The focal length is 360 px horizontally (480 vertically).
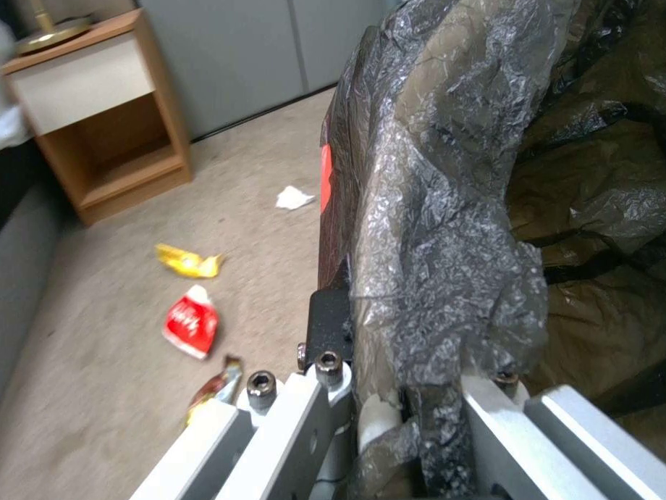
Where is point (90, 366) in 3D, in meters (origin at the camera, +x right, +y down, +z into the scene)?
(-0.510, 0.183, 0.729)

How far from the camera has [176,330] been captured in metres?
0.72

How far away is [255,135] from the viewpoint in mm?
1336

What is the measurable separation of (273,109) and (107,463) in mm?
1123

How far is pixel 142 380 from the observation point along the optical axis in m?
0.68

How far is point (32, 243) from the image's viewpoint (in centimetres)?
98.2

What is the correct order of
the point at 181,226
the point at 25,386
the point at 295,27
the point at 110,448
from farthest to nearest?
the point at 295,27 → the point at 181,226 → the point at 25,386 → the point at 110,448

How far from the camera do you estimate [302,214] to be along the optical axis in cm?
94.0

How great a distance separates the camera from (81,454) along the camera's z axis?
0.59 metres

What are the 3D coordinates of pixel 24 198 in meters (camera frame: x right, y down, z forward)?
(-0.882, -0.111, 0.987)

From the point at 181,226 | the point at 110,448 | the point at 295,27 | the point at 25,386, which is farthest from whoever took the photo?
the point at 295,27

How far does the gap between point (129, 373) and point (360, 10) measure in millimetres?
1238

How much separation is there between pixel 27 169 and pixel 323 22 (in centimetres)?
104.7

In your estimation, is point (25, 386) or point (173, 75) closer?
point (25, 386)

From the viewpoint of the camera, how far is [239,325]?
2.382ft

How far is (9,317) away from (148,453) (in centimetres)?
57.3

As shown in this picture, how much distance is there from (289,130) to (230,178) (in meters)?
0.27

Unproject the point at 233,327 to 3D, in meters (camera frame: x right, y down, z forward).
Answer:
(-0.207, 0.122, 0.726)

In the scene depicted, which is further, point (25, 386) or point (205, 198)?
point (205, 198)

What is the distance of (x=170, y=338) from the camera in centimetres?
73.5

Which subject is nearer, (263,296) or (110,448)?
(110,448)

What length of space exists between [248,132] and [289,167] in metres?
0.34

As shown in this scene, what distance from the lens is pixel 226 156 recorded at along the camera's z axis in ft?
4.16
